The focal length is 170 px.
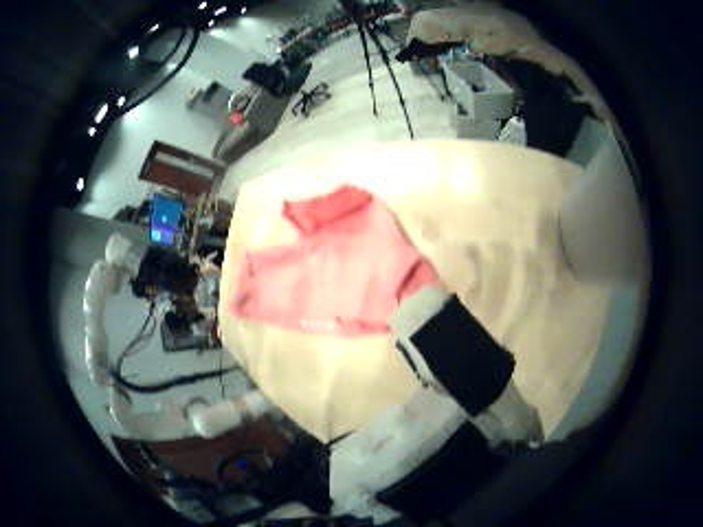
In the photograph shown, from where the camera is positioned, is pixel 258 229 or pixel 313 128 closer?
pixel 258 229

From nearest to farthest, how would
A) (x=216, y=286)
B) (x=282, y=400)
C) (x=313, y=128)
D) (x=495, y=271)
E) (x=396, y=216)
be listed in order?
(x=495, y=271) → (x=396, y=216) → (x=282, y=400) → (x=216, y=286) → (x=313, y=128)

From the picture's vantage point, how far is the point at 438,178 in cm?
24.5

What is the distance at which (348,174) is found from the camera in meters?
0.346

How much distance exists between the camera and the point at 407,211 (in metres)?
0.270

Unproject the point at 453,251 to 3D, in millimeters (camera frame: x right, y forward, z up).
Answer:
(164, 225, 12)

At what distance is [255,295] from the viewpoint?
45.8 cm

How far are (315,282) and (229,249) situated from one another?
557mm

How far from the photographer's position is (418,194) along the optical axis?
0.859 ft

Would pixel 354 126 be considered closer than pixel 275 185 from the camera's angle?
No

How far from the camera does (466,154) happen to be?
21.8cm

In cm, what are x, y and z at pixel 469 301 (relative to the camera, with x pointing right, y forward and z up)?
(18.1, 20.5, -6.3)

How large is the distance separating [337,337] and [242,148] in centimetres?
398.2

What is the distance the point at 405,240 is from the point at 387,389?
0.267 m

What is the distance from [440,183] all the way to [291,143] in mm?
2308

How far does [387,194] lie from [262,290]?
412mm

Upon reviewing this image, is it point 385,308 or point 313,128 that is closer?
point 385,308

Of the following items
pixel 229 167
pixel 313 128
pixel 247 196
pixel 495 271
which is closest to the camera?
pixel 495 271

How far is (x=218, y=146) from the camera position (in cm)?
278.3

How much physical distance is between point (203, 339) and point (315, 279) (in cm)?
189.2

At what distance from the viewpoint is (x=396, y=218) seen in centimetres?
27.9

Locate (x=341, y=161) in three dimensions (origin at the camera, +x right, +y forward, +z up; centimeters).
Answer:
(-1.2, 36.1, 23.5)

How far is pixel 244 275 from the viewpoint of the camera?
0.500 meters
